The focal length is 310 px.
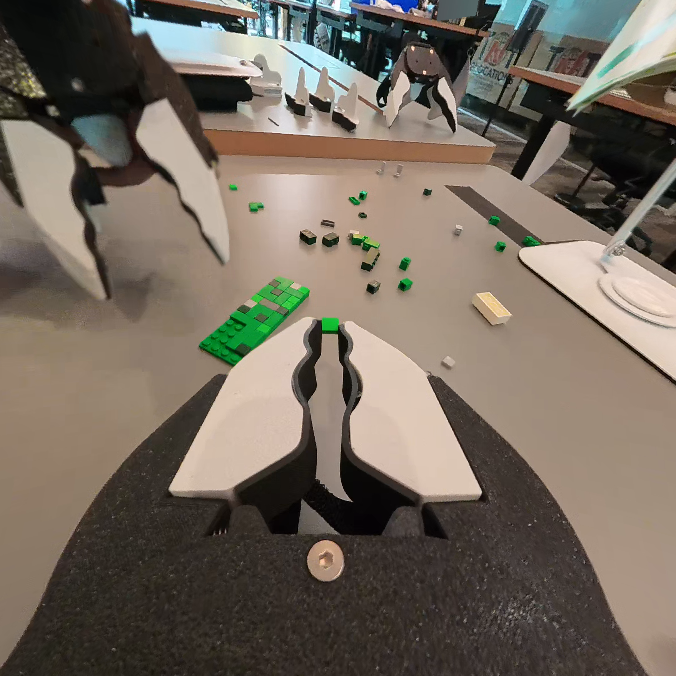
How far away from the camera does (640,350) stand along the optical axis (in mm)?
285

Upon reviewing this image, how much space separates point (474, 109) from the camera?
474.2cm

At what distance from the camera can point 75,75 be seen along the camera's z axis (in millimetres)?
158

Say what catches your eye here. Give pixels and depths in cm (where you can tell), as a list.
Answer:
- green studded plate (257, 319): 23.1 cm
- grey table (79, 397): 17.2 cm
- small bright-green brick (329, 324)

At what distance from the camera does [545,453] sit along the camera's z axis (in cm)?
20.0

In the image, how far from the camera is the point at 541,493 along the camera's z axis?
0.210ft

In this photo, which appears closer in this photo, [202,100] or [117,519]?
[117,519]

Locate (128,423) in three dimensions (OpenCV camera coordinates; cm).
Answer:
(-11.7, 4.8, 16.8)

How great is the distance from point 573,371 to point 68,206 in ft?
1.189

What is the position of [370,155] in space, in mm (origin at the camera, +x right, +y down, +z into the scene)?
(52, -303, 528)

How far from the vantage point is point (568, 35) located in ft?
11.566

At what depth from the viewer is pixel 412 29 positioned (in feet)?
8.538

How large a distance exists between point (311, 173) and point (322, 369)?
352 millimetres

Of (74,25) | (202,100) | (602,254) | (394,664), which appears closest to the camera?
(394,664)

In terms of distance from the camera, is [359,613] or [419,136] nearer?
[359,613]

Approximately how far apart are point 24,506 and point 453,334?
0.284 metres

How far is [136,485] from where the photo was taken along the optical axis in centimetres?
6.2

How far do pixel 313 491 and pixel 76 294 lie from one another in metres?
0.223
